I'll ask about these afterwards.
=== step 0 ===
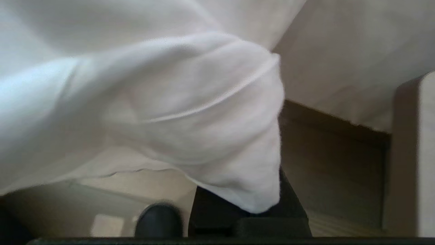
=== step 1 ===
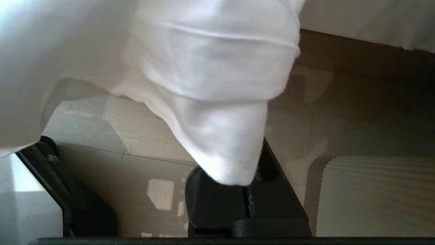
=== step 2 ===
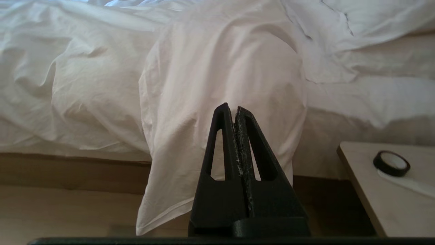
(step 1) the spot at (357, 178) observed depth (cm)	40.3
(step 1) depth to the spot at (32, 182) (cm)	36.6
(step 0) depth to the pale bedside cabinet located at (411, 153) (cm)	16.0
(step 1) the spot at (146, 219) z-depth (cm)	62.2
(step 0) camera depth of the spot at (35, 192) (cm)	55.7
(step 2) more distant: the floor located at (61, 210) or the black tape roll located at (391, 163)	floor
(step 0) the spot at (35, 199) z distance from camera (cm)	55.6
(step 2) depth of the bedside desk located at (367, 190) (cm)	41.1
